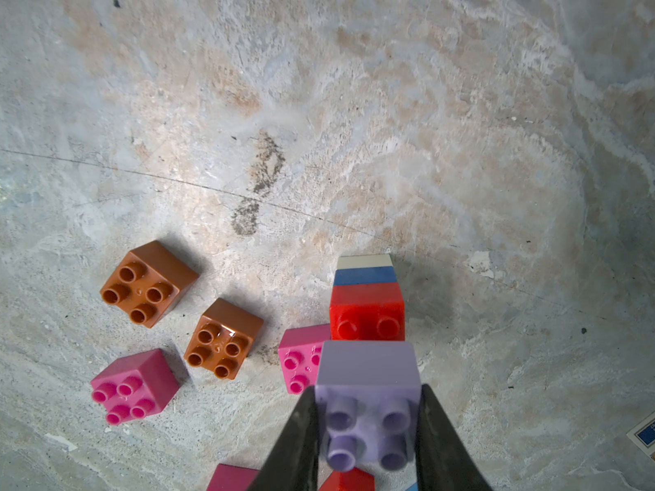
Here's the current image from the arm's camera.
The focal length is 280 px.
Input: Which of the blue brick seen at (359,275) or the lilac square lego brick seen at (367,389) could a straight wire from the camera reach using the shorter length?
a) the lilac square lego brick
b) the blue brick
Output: a) the lilac square lego brick
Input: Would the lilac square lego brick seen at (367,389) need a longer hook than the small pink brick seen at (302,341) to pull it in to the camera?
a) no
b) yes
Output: a) no
